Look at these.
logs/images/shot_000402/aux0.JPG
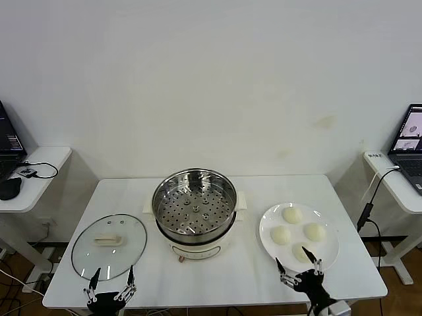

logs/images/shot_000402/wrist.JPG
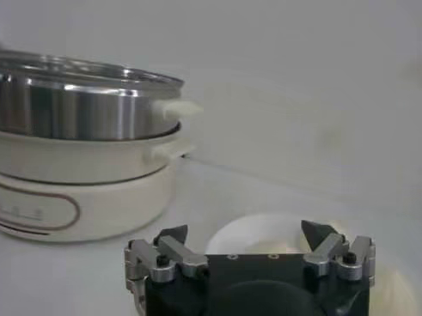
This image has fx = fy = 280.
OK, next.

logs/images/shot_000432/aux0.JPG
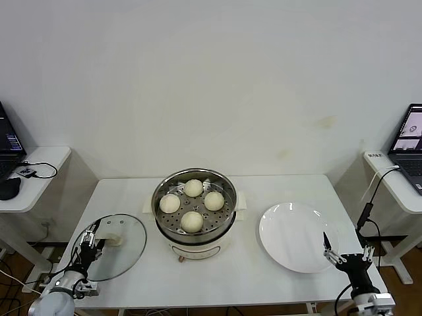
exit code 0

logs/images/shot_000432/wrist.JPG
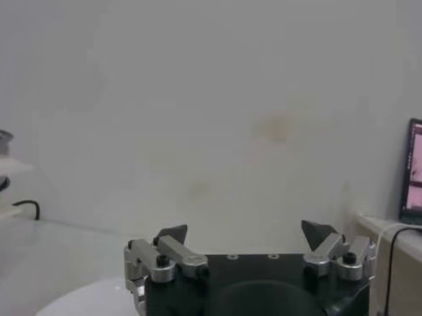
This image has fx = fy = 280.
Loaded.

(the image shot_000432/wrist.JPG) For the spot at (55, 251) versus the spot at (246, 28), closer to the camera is the spot at (55, 251).
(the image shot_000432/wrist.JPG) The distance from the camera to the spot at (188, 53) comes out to 67.4 cm.
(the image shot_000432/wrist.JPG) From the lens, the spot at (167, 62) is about 67.9 cm away.
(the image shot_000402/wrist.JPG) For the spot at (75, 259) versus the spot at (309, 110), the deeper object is the spot at (309, 110).
